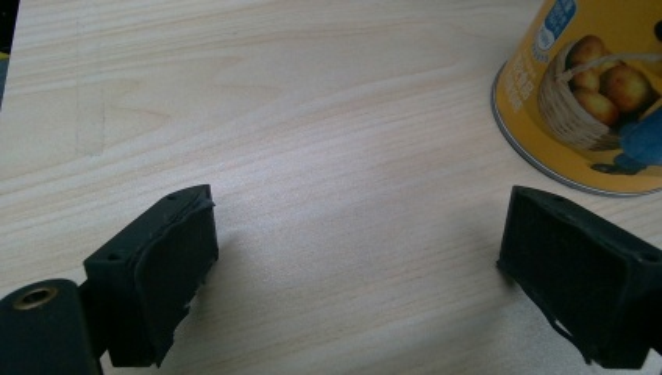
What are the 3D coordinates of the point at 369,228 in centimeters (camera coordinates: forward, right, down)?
(10.6, 1.2, 1.3)

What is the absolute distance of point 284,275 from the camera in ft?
0.324

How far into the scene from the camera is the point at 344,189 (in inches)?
4.42

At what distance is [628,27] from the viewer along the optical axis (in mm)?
78

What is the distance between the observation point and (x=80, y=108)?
5.08 inches

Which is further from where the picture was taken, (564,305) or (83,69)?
(83,69)

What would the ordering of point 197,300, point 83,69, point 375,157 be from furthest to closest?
point 83,69 → point 375,157 → point 197,300

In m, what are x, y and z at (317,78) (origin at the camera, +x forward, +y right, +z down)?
(0.136, -0.005, -0.044)

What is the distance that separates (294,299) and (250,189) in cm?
3.9

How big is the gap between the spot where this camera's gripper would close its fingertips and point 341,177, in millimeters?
13

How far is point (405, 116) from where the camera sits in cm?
12.7

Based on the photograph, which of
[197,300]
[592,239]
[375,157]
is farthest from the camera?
[375,157]

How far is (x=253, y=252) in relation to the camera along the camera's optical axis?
102 millimetres

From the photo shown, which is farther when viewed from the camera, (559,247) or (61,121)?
(61,121)

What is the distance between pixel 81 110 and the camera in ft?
0.421

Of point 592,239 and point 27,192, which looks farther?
point 27,192

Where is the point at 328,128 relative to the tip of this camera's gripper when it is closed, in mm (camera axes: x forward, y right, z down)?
(11, -11, -29)

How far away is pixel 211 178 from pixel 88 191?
41 mm

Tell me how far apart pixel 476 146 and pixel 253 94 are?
86 mm

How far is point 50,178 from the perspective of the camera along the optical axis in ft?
0.374

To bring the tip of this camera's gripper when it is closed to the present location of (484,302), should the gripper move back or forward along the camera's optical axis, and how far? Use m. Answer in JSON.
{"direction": "back", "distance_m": 0.018}

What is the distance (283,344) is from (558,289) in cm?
6.6

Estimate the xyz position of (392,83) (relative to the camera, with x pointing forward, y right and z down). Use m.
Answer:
(0.135, 0.025, -0.042)

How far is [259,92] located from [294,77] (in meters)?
0.016

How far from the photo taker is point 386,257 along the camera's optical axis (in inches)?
3.99

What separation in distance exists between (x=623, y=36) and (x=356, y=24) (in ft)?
0.329

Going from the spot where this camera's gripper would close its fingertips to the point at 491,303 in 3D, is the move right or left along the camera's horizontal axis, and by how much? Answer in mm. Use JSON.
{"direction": "right", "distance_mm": 35}
